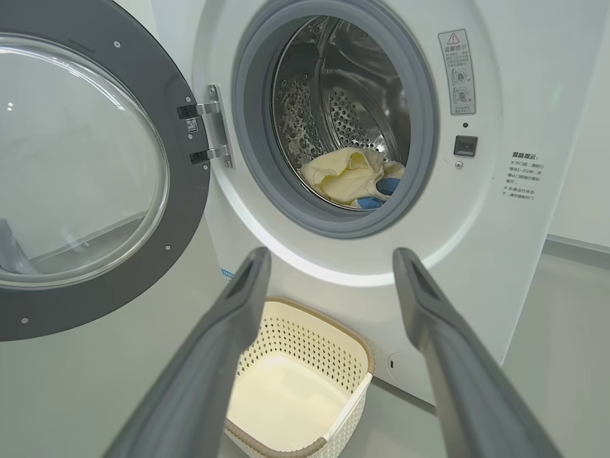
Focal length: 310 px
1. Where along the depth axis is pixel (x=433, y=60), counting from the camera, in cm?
33
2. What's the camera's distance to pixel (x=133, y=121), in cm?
47
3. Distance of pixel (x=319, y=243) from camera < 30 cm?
No
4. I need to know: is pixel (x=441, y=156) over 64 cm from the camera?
No
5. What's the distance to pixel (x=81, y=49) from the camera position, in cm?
40
